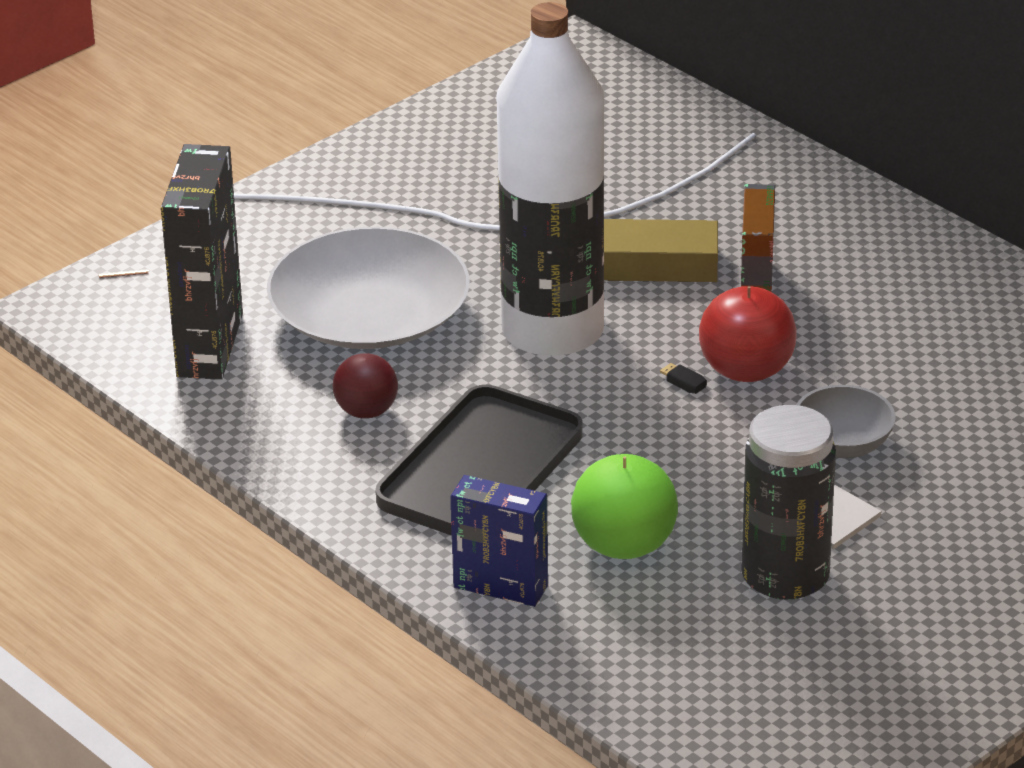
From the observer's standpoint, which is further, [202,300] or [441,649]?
[202,300]

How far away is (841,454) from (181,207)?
1.877 ft

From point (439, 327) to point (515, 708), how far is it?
466 mm

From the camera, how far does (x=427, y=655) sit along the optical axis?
4015 mm

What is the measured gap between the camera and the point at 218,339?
2886 mm

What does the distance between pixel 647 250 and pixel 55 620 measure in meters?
1.320

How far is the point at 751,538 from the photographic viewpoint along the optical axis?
264.5 cm

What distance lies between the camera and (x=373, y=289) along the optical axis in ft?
9.868

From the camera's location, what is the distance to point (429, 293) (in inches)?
117.93

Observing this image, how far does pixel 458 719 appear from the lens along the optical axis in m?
3.925

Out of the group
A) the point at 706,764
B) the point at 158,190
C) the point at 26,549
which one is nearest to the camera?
the point at 706,764

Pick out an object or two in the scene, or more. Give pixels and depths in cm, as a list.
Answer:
- bottle (551, 192): 283.3 cm
- bowl (368, 286): 301.2 cm

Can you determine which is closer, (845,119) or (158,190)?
(845,119)

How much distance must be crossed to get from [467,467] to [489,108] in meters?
0.554

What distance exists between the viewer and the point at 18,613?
4.087 meters

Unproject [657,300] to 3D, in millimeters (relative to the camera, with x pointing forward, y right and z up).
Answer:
(2995, 126, 72)

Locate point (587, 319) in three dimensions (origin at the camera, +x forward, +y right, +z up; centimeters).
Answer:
(292.3, 6.4, 5.5)

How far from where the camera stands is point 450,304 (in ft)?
9.722
